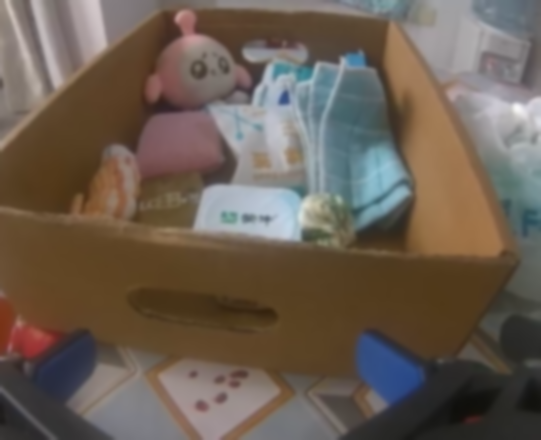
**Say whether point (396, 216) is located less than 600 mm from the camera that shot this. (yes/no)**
Yes

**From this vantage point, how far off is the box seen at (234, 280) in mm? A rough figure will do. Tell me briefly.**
About 183 mm.

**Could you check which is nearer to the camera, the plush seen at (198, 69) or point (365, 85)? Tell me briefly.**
Closer: point (365, 85)

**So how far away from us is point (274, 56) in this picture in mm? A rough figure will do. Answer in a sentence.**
Its depth is about 479 mm.

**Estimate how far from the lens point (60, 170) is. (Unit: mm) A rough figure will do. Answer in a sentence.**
That's 273 mm.

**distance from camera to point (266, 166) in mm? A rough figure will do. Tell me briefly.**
Roughly 332 mm from the viewpoint.

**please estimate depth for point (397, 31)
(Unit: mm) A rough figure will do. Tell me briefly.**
Close to 404 mm.

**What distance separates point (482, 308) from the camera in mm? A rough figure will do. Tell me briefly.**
About 178 mm.

